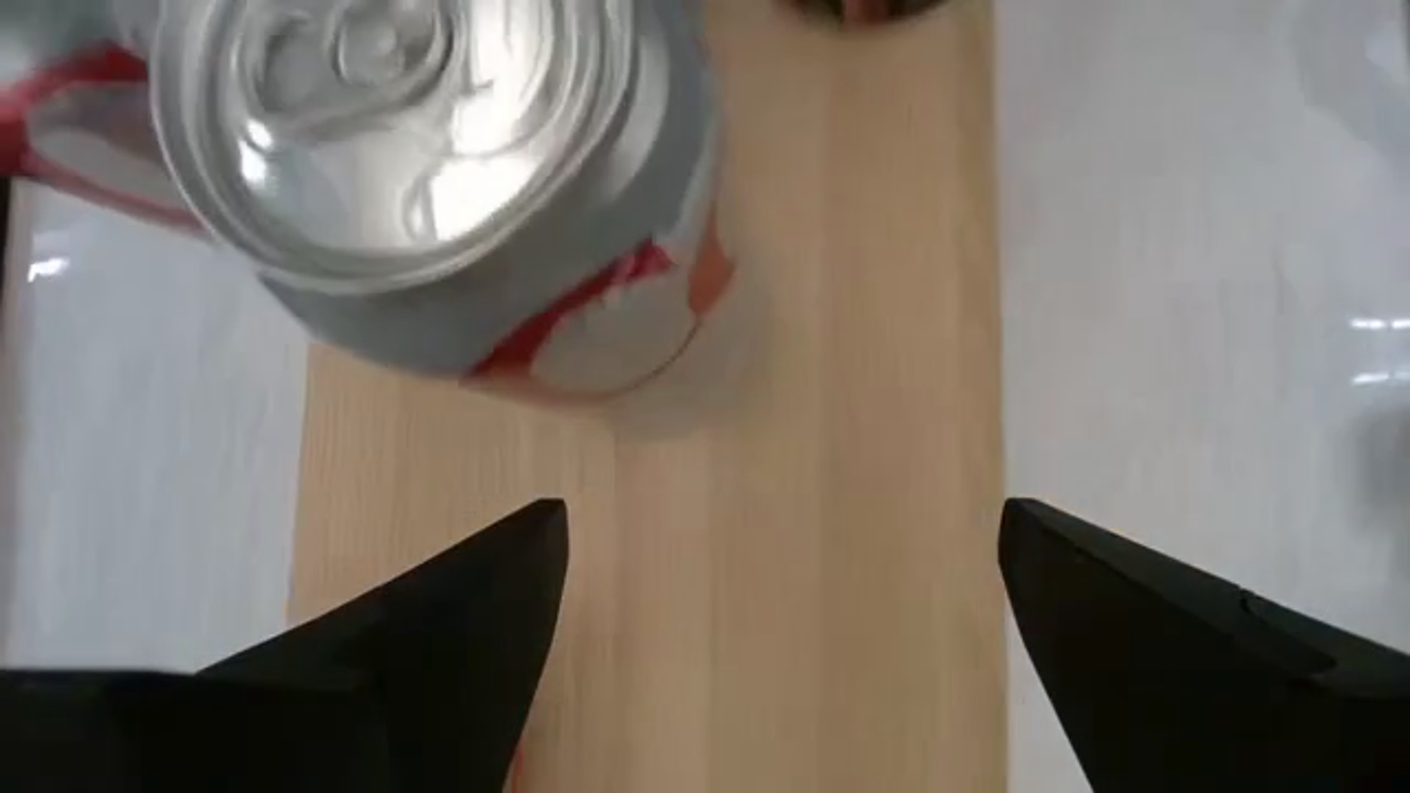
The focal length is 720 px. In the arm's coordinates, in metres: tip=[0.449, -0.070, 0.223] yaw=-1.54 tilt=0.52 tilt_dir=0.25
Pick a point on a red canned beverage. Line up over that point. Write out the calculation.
Red canned beverage: at (76, 109)
Where the gripper would land: (789, 524)
Gap right in the image ~ -0.093 m
Gap up in the image ~ 0.058 m
Image right, in the arm's axes = (cos(yaw), sin(yaw)) = (cos(-1.54), sin(-1.54)) = (0.031, -1.000)
Image up, in the arm's axes = (-sin(yaw), cos(yaw)) = (1.000, 0.031)
Move = gap right * image right + gap up * image up = -0.093 * (0.031, -1.000) + 0.058 * (1.000, 0.031) = (0.055, 0.095) m
Target = tip + move = (0.449, -0.070) + (0.055, 0.095) = (0.504, 0.025) m
Length of the move = sqrt(0.055**2 + 0.095**2) = 0.110 m
Already lined up (within 0.02 m)? 0.110 >= 0.02, so no
